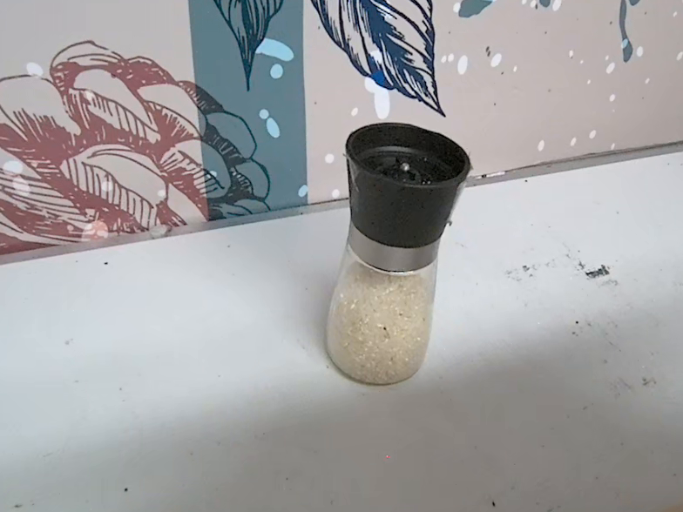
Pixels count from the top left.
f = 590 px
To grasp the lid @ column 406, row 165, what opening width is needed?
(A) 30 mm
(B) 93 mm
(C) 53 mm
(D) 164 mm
C

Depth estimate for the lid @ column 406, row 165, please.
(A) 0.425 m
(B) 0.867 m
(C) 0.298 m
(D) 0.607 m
C

